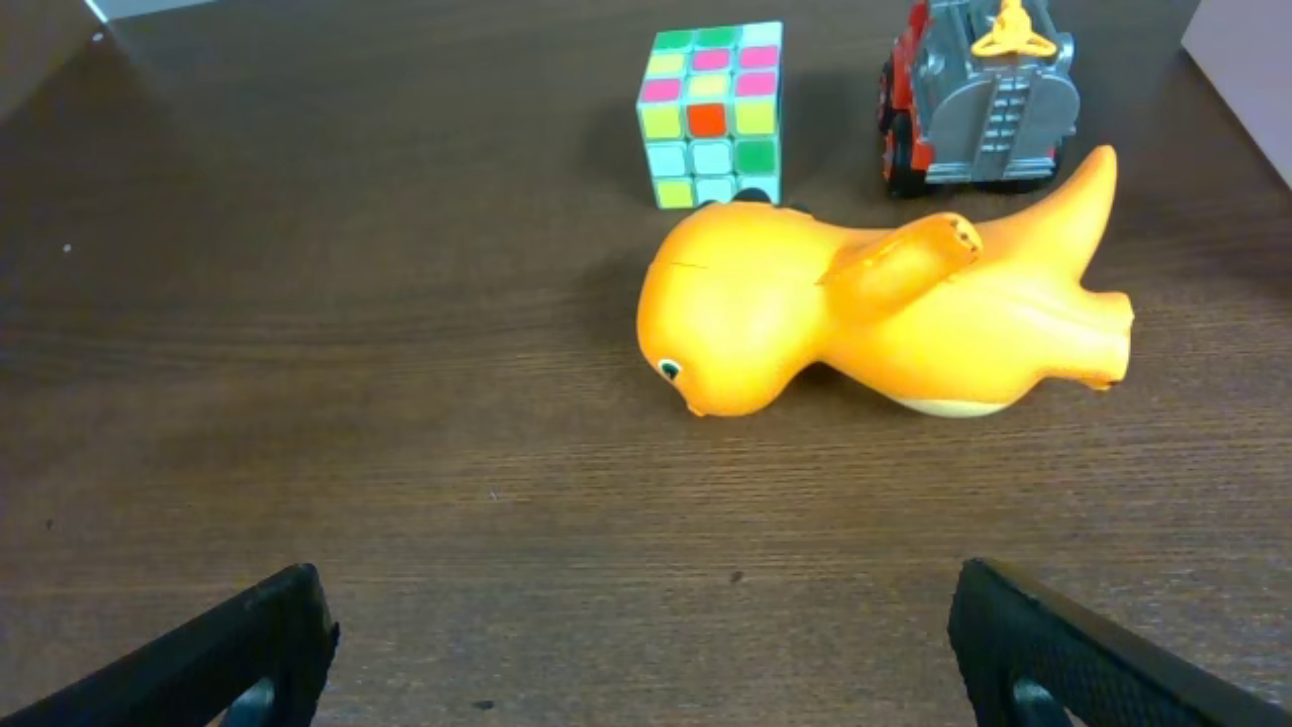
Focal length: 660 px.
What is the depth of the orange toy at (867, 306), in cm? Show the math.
True span: about 12.7 cm
Edge pixels: (639, 340), (1080, 275)
Apparent span = sqrt((1080 - 639)^2 + (340 - 275)^2) = 446 px
Depth = focal length * true span / apparent span = 660 * 12.7 / 446 = 18.8 cm
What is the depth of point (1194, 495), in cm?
19.3
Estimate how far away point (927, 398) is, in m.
0.198
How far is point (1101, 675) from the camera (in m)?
0.066
